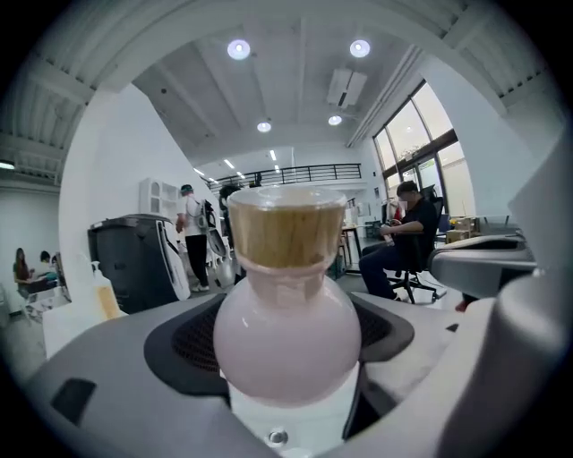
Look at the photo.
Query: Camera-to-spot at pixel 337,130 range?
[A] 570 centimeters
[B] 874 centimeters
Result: [A] 570 centimeters
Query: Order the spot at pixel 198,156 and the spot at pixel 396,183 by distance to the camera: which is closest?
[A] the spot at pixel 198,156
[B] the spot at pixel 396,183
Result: [B] the spot at pixel 396,183
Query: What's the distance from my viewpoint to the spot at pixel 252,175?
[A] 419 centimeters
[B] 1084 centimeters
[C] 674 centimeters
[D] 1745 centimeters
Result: [C] 674 centimeters
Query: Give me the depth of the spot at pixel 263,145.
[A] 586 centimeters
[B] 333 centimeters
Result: [A] 586 centimeters
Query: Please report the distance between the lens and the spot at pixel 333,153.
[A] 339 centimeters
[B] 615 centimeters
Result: [B] 615 centimeters
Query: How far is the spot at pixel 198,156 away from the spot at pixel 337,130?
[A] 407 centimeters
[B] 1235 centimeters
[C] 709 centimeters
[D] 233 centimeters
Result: [C] 709 centimeters
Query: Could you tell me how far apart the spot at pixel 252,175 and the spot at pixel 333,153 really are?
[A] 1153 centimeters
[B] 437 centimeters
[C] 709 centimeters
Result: [B] 437 centimeters
